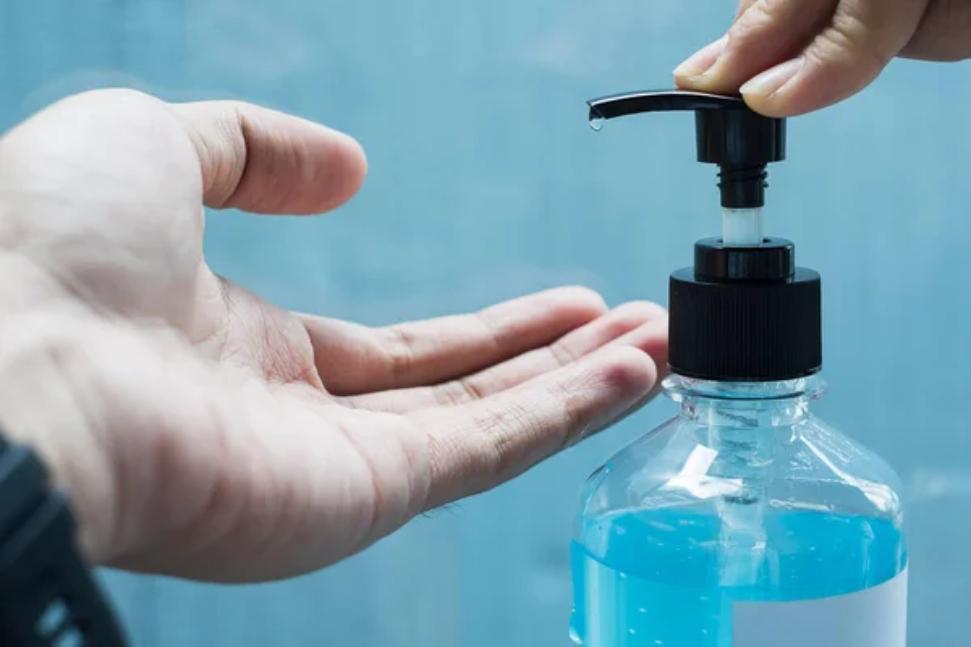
Prompt: The bottle neck is how far from the camera?
Response: 0.396 meters

Prompt: What's the z-distance of the black pump head from the camera?
Response: 0.372 meters

Prompt: Which one is physically bigger: the bottle neck, or the bottle shoulder?
Response: the bottle shoulder

Prompt: Not the pixel distance, the real one: how far is the black pump head near column 714, row 136 from the bottle shoulder near column 746, row 473?
Response: 0.076 meters

Prompt: what is distance of the black dispenser nozzle near column 733, row 279 to the camera
Response: 0.377 meters

Prompt: What would a ruler say the black dispenser nozzle near column 733, row 279 is, lengthwise?
Response: 0.061 meters

Prompt: How long does the black pump head measure from end to end?
Response: 0.041 meters

